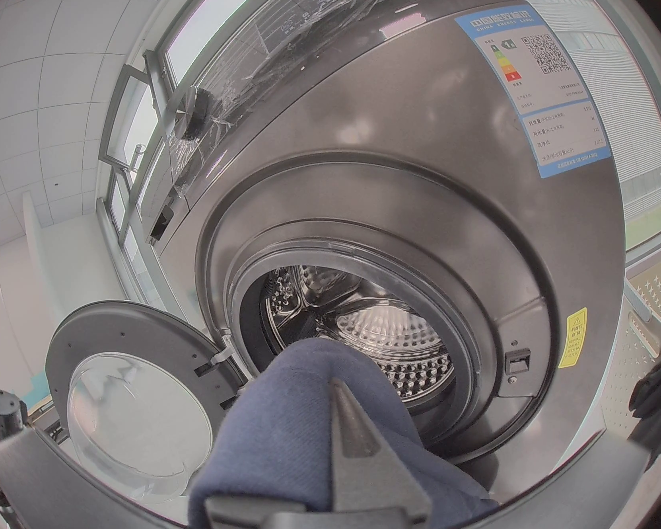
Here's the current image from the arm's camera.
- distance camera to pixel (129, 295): 2.54 metres
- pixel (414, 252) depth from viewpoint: 0.14 metres
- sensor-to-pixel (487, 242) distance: 0.12 metres
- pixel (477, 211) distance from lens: 0.11 metres
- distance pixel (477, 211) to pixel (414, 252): 0.05 metres
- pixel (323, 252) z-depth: 0.17 metres
